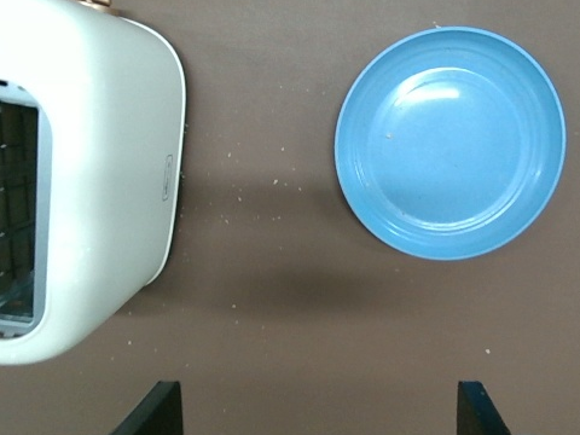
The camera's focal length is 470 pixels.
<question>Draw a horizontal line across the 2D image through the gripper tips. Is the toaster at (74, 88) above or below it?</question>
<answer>Above</answer>
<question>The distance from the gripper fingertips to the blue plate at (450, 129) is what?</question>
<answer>30.1 cm</answer>
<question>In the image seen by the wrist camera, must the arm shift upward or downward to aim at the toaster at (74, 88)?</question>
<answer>Up</answer>
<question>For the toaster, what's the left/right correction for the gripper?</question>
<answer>13.8 cm to the left</answer>
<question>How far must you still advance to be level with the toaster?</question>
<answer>9.5 cm</answer>
